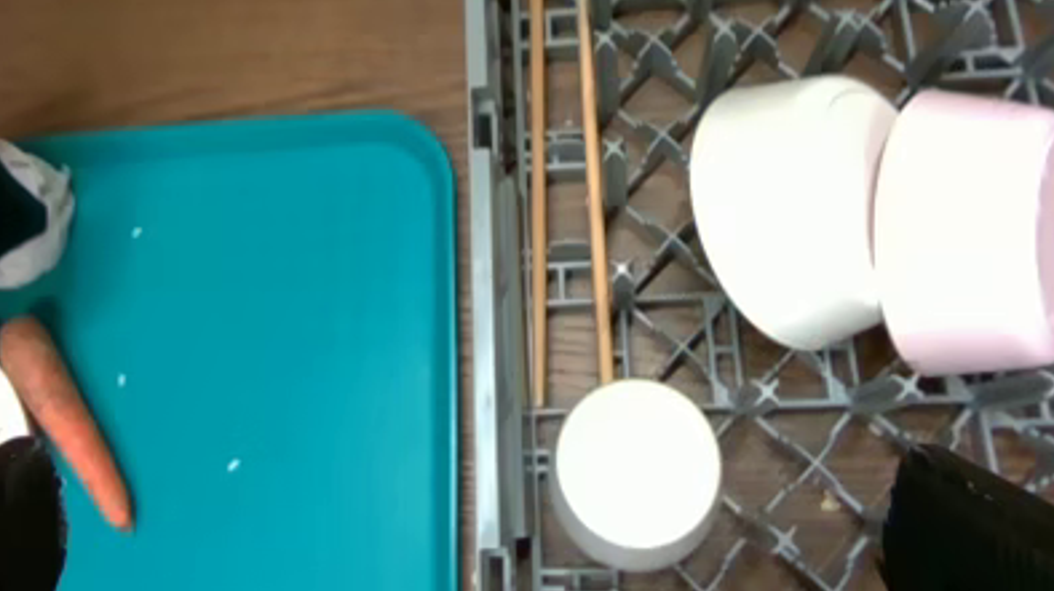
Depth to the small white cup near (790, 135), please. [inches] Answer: Roughly 13.3 in
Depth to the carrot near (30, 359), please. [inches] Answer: Roughly 18.0 in
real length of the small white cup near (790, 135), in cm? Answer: Roughly 10.5 cm
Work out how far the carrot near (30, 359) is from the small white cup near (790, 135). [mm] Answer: Roughly 395 mm
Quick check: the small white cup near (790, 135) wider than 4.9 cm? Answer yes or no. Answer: Yes
